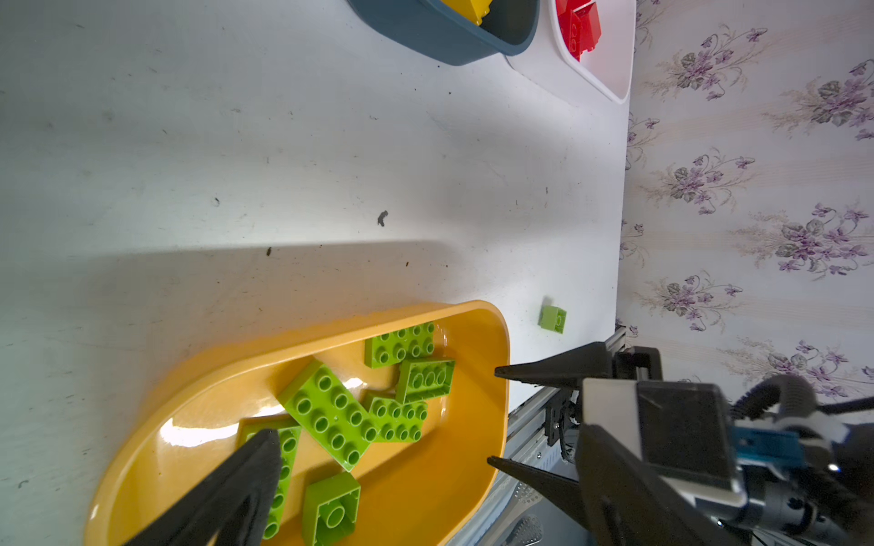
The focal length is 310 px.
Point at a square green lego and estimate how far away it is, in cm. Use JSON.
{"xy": [317, 399], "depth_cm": 19.3}
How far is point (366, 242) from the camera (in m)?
0.23
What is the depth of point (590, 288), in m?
0.56
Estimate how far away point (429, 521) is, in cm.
22.7
